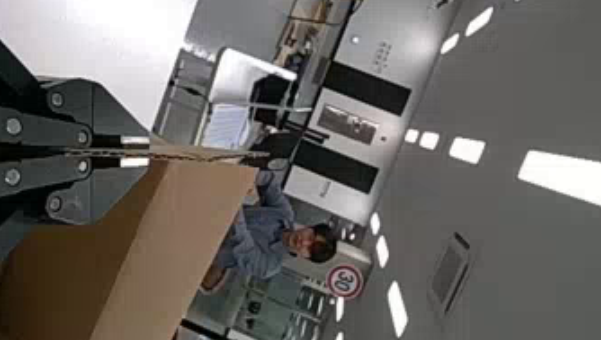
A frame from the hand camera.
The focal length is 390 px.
Q: Tell me: the surface at x=382, y=276 or the surface at x=411, y=286, which is nearer the camera?
A: surface at x=411, y=286
Q: Tell me: the surface at x=519, y=152 or the surface at x=457, y=193, which is nearer the camera?
A: surface at x=519, y=152
Q: Tell me: the surface at x=375, y=87 or the surface at x=598, y=94, which is nearer the camera?
A: surface at x=598, y=94
Q: Less than 1 metre from the camera: is that where the surface at x=213, y=13 is? Yes or no?
A: No.
